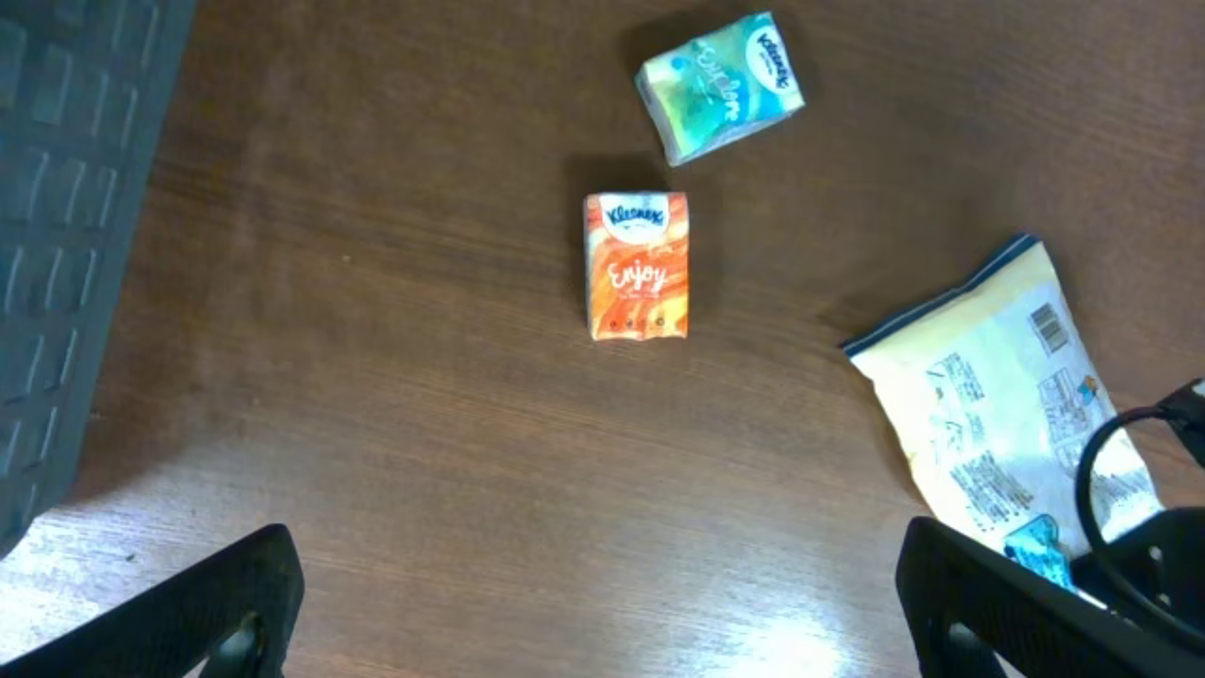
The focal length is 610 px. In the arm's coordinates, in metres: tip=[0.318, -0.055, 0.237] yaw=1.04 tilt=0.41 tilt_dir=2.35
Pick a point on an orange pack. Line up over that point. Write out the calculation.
Orange pack: pixel (637, 223)
Going straight down, the gripper lands at: (553, 375)
Gap right in the picture ≈ 0.041 m
Gap up in the picture ≈ 0.081 m
Picture right, in the arm's axes = (cos(yaw), sin(yaw)) = (cos(1.04), sin(1.04)) = (0.506, 0.862)
Picture up, in the arm's axes = (-sin(yaw), cos(yaw)) = (-0.862, 0.506)
Move = gap right × picture right + gap up × picture up = 0.041 × (0.506, 0.862) + 0.081 × (-0.862, 0.506) = (-0.049, 0.076) m
Target = tip + move = (0.318, -0.055) + (-0.049, 0.076) = (0.269, 0.021) m
Distance to move = √((-0.049)² + 0.076²) = 0.090 m
Lined up before the move (within 0.02 m)? 0.090 ≥ 0.02, so no
